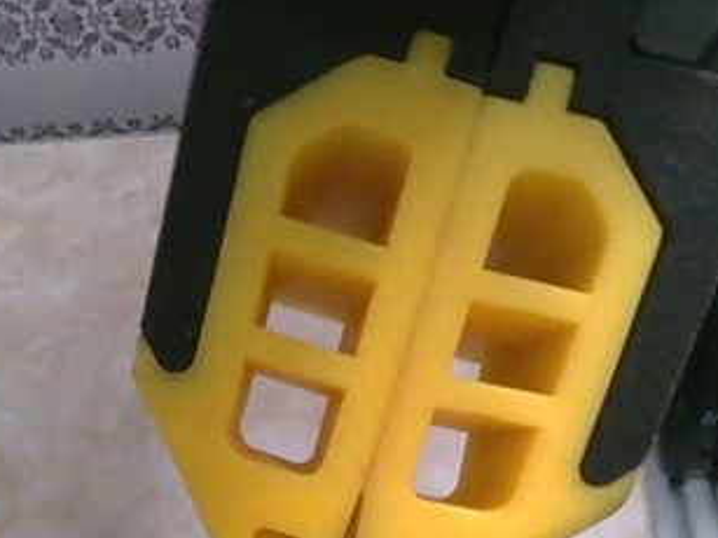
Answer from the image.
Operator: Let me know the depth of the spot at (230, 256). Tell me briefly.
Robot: 88 millimeters from the camera.
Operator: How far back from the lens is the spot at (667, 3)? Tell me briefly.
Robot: Estimated at 82 millimeters.
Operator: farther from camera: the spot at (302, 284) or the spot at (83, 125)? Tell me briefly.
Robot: the spot at (83, 125)
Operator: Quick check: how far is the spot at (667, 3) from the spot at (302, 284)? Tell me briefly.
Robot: roughly 43 millimeters
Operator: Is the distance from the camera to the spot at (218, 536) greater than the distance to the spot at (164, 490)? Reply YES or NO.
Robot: NO.
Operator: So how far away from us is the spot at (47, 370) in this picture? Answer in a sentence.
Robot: I'd estimate 592 millimeters.
